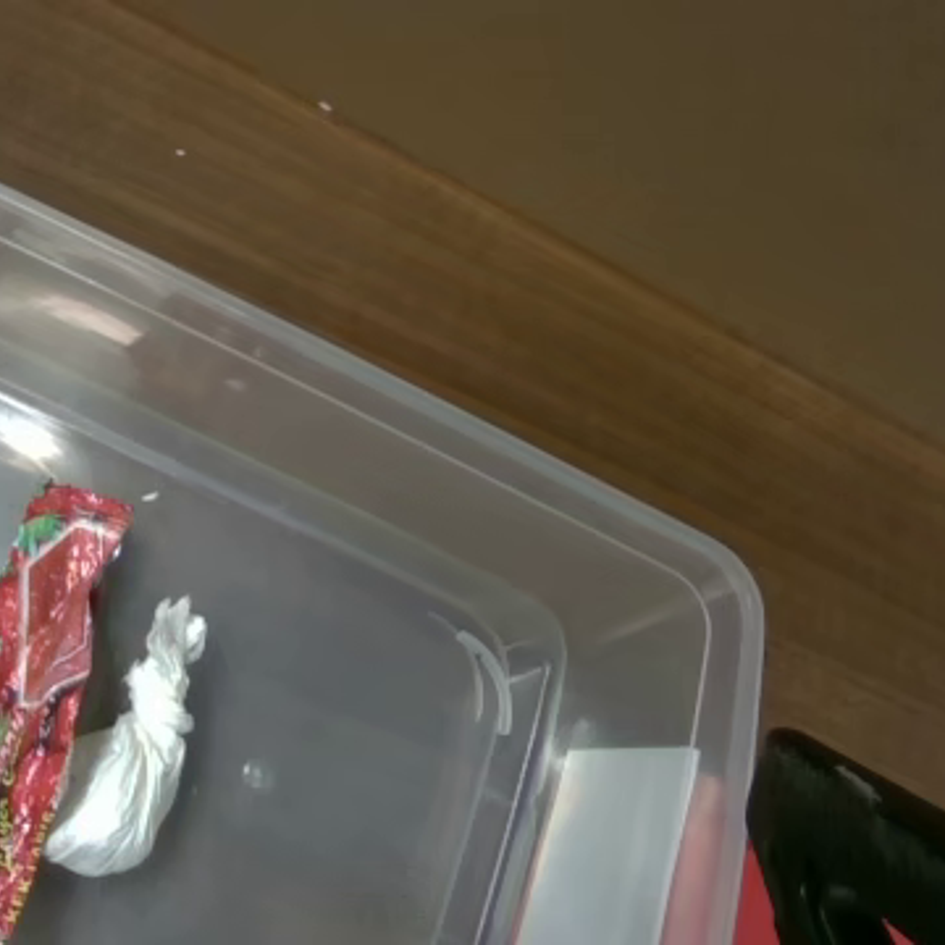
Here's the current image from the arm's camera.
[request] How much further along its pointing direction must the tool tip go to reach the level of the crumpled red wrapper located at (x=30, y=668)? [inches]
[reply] Still 5.0 inches.
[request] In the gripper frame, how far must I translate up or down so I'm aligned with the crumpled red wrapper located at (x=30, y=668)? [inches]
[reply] Move 3.4 inches down.
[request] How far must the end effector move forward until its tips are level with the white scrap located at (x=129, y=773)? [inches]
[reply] 4.3 inches more.
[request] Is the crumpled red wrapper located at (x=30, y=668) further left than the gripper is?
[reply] Yes
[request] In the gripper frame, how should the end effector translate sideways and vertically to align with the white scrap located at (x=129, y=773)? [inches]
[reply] You'd move 2.4 inches left and 4.3 inches down.
